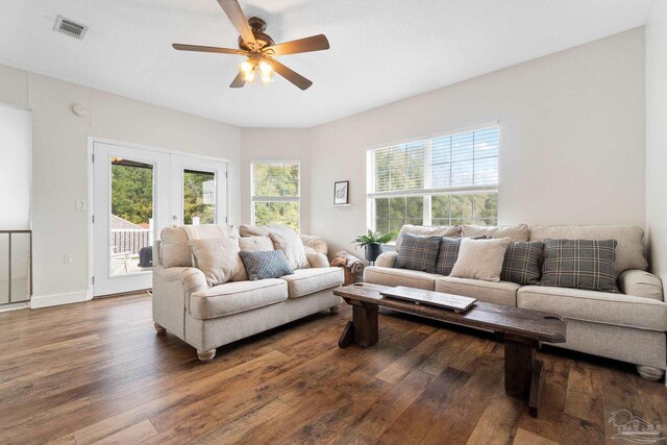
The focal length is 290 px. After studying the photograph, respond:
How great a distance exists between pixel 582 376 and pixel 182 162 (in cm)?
512

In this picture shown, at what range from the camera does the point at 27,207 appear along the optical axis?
3547 millimetres

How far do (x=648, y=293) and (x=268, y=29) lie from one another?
3.48 metres

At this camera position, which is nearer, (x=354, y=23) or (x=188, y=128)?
(x=354, y=23)

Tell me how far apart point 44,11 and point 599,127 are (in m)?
4.87

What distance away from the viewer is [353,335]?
2299mm

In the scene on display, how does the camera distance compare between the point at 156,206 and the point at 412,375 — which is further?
the point at 156,206

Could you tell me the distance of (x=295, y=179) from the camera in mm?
5168

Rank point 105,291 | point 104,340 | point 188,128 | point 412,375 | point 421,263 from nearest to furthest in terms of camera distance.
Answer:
point 412,375, point 104,340, point 421,263, point 105,291, point 188,128

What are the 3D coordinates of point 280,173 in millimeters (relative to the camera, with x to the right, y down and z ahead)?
(-949, -883, 5148)

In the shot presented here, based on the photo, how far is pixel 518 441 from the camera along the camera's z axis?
1290 millimetres

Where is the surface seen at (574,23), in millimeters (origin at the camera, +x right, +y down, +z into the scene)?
(2054, -1695, 2432)

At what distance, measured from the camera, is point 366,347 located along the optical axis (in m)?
2.24

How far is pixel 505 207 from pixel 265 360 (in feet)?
9.47

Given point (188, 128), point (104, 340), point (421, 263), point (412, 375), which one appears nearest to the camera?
point (412, 375)

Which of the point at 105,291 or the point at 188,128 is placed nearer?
the point at 105,291

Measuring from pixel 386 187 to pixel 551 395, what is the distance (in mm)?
3056

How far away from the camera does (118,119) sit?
12.5 feet

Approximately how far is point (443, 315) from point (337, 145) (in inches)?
141

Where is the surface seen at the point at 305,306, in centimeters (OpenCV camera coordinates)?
(-27, 81, 274)

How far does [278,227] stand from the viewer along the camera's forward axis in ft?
11.1

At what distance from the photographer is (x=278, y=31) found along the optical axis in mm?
2518

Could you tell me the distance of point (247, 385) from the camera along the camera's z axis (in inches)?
68.5
